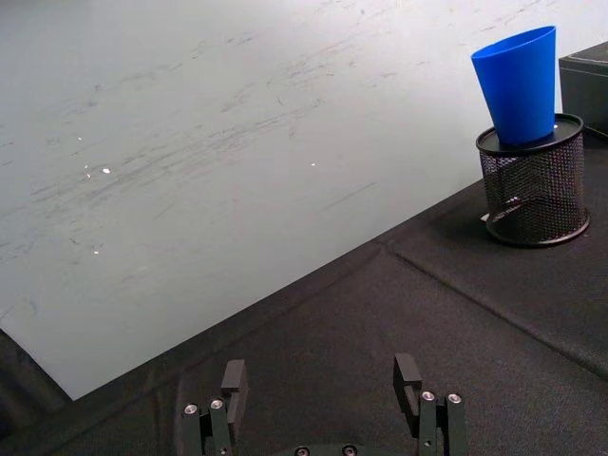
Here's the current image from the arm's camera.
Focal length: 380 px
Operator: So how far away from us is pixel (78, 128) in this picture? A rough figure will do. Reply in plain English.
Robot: From the viewpoint of this photo, pixel (78, 128) is 22 in away.
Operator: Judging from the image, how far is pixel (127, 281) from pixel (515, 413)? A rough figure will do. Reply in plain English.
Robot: Pixel (515, 413) lies at a distance from pixel (127, 281) of about 24 in.
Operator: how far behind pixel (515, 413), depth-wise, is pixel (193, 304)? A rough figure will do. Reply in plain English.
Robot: Subtracting the depth of pixel (515, 413) from that of pixel (193, 304) gives 19 in.
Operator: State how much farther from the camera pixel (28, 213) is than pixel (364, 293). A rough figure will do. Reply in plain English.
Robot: Relative to the camera, pixel (28, 213) is deeper than pixel (364, 293) by 8 in.
